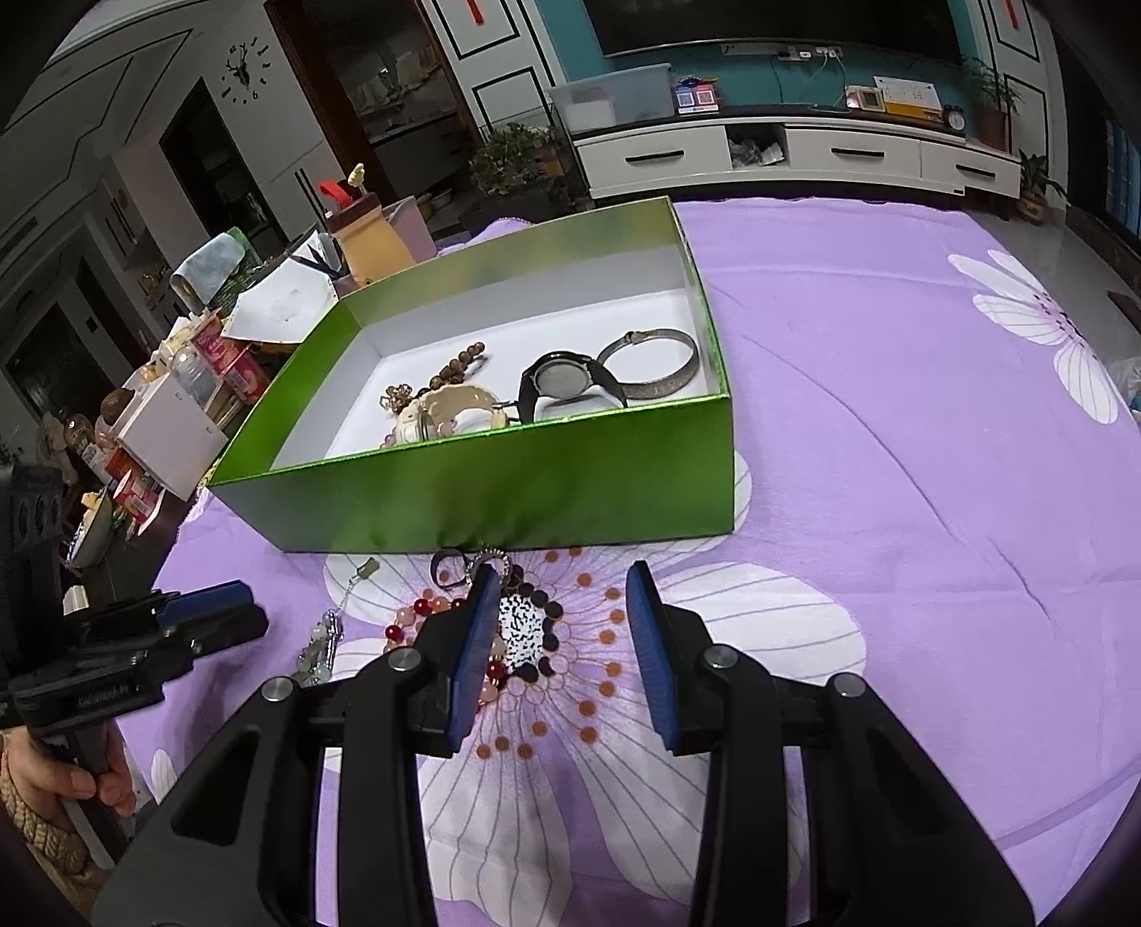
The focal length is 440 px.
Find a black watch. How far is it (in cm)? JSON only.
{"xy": [560, 374], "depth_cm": 22.7}
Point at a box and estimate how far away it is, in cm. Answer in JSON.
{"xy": [596, 471], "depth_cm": 14.3}
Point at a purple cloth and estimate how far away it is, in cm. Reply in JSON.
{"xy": [940, 465], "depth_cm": 14.6}
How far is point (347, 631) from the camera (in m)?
0.190
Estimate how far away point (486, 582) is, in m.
0.110
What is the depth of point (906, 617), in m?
0.117
